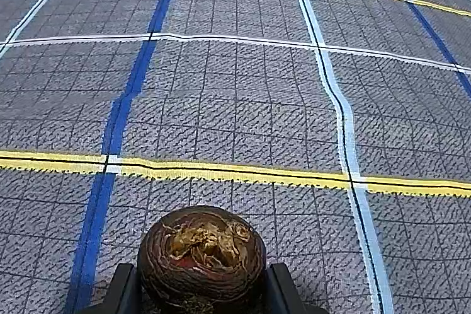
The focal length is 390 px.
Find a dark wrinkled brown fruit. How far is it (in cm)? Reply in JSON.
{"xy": [199, 256], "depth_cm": 10.7}
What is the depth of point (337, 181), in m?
0.15
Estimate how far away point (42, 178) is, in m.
0.16
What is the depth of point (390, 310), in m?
0.12
